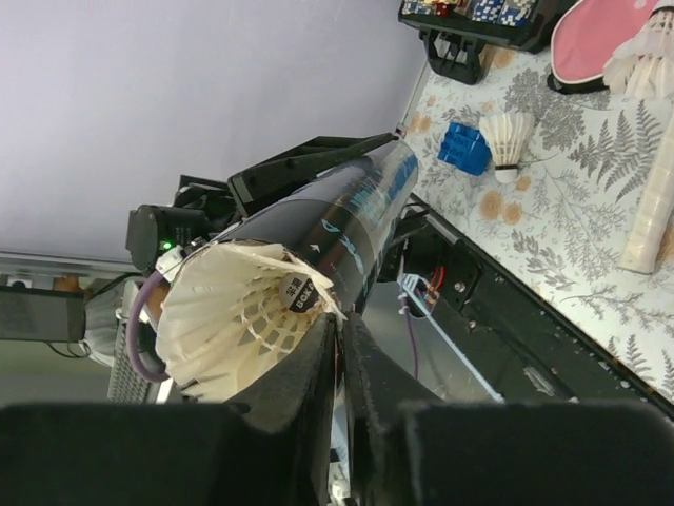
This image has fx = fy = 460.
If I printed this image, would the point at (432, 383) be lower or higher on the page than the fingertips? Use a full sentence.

The point at (432, 383) is lower in the image.

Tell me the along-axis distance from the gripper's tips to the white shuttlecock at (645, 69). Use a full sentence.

To be level with the white shuttlecock at (645, 69), the gripper must still advance 29.6 cm.

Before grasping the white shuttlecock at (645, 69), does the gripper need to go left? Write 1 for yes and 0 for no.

0

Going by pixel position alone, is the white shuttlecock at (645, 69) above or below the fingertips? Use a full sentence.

The white shuttlecock at (645, 69) appears above the fingertips in the shot.

